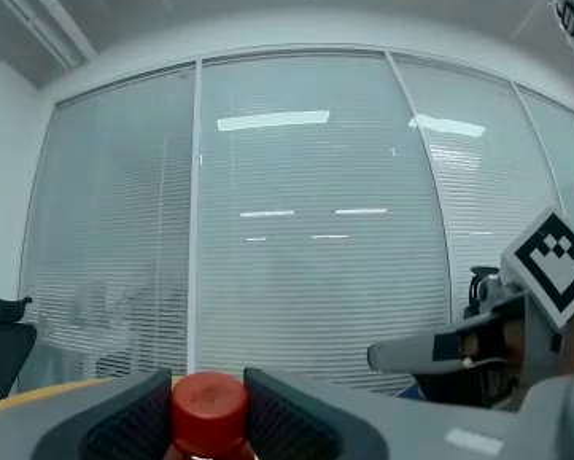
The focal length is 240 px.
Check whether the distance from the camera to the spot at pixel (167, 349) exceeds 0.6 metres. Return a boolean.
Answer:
true
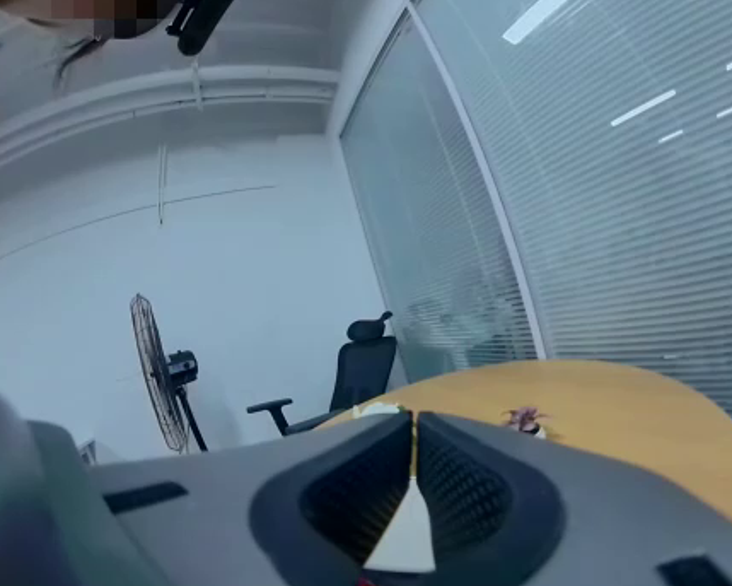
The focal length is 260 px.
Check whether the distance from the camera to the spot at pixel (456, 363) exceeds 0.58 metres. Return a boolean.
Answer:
true
